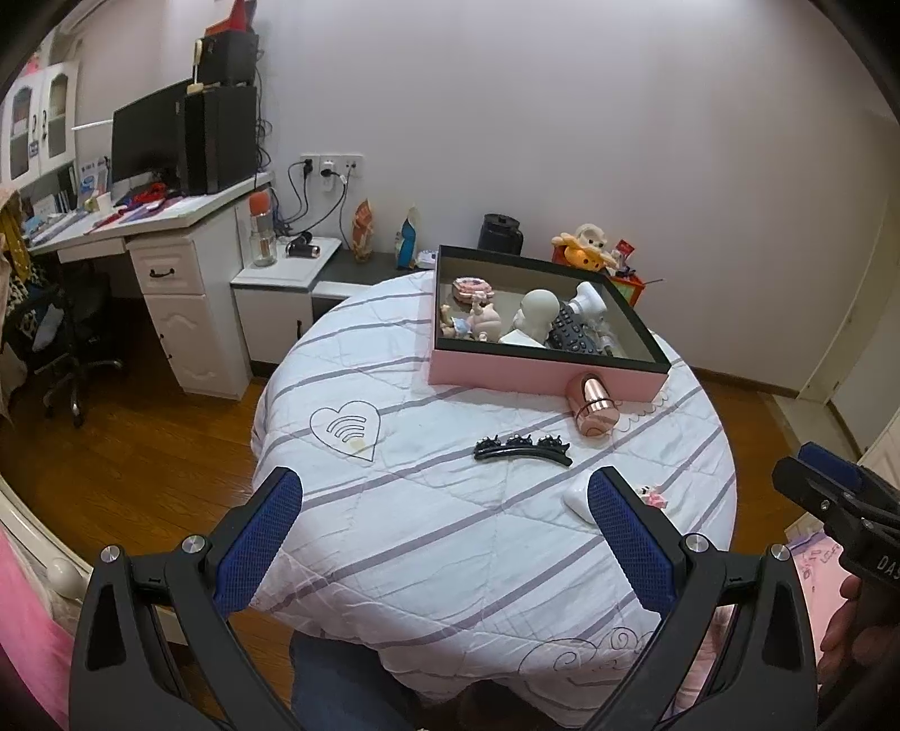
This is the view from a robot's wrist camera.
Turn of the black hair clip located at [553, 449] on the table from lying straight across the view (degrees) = 0
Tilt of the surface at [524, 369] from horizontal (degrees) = 85
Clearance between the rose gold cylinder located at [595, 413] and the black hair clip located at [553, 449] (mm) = 31
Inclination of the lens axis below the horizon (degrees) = 40
